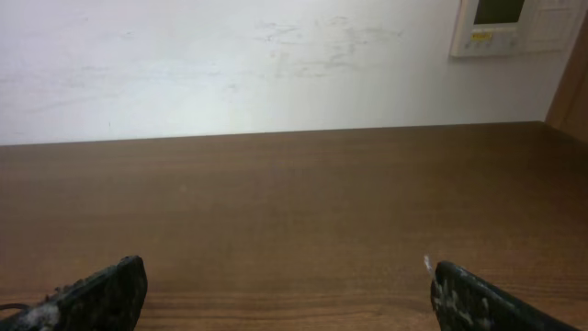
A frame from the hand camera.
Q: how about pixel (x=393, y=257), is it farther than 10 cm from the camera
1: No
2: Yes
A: 2
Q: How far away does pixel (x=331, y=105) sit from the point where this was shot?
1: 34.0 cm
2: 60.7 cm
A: 2
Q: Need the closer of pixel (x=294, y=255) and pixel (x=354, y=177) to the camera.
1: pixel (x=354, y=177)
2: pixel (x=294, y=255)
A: 2
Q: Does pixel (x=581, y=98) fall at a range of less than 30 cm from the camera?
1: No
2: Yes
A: 1
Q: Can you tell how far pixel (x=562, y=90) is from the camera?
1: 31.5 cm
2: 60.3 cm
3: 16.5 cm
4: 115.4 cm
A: 2
